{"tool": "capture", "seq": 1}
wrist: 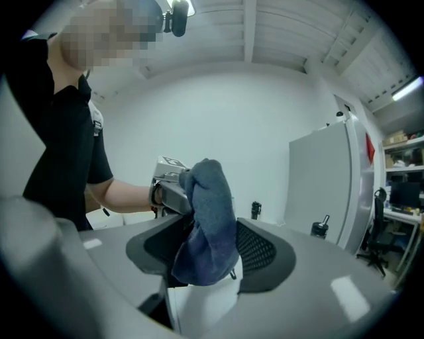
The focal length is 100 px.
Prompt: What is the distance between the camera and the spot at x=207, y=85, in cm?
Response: 100.9 centimetres

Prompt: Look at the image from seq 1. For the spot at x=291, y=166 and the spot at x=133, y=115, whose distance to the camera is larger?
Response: The spot at x=133, y=115

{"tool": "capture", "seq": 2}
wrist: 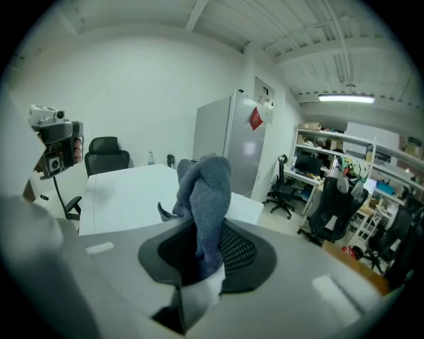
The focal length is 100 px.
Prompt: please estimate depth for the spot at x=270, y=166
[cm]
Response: 165.0 centimetres

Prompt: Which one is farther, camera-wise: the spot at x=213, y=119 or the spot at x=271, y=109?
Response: The spot at x=271, y=109

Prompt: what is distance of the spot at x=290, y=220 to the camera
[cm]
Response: 143.6 centimetres

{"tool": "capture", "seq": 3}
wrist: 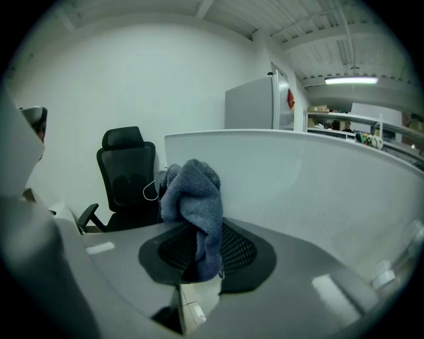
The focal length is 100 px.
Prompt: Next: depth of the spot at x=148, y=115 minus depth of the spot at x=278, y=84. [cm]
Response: 27.1 centimetres

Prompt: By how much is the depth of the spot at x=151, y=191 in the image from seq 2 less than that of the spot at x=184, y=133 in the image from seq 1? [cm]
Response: 79.7 centimetres

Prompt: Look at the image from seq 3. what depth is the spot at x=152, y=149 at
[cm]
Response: 79.0 centimetres

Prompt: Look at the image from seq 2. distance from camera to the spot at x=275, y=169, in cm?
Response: 186.4 centimetres

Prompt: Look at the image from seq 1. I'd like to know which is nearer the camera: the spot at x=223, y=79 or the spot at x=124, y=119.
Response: The spot at x=223, y=79

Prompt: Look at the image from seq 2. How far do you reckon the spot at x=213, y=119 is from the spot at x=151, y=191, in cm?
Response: 74.7 centimetres

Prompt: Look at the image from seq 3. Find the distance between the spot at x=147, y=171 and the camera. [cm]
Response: 77.4 centimetres

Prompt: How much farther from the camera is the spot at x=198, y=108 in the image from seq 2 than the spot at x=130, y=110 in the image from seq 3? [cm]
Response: 29.4 centimetres

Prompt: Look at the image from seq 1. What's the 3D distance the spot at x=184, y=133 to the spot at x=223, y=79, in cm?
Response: 83.4 centimetres

